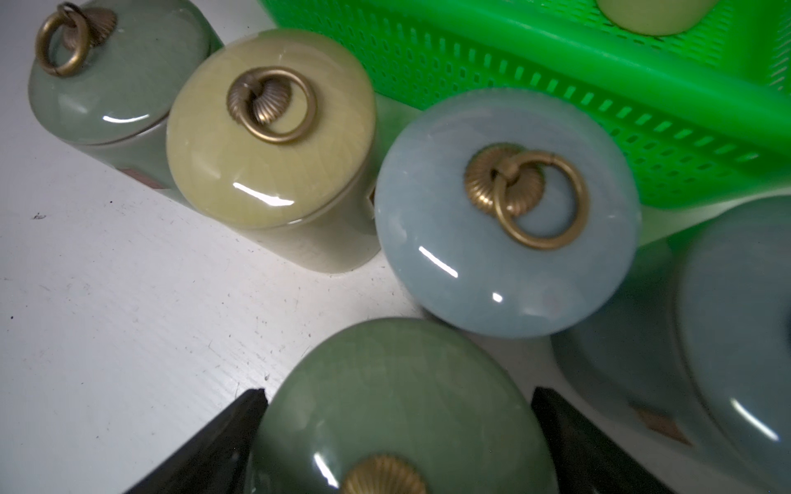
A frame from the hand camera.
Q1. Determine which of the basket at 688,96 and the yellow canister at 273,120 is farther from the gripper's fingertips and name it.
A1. the basket

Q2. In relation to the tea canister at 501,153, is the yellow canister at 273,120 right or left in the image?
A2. left

